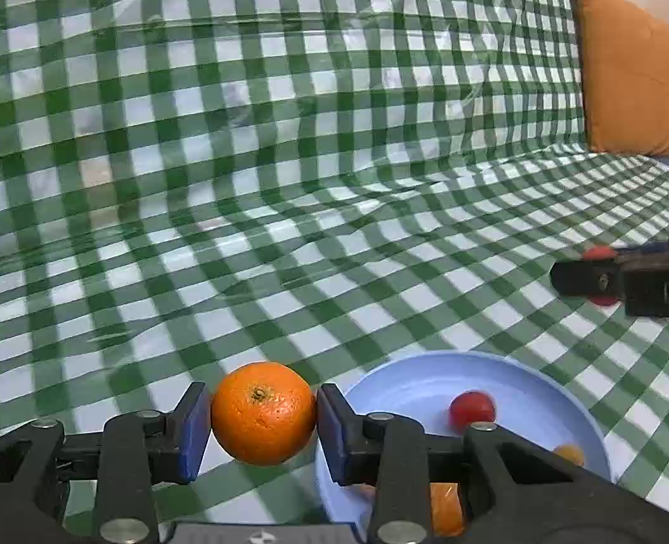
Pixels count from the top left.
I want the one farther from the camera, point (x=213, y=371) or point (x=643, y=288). Point (x=213, y=371)
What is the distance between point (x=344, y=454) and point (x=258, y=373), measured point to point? Around 2.2 in
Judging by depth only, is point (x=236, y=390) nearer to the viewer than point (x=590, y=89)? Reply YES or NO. YES
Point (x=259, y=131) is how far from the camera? Around 22.0 in
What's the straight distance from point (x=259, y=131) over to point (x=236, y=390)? Around 18.5 in
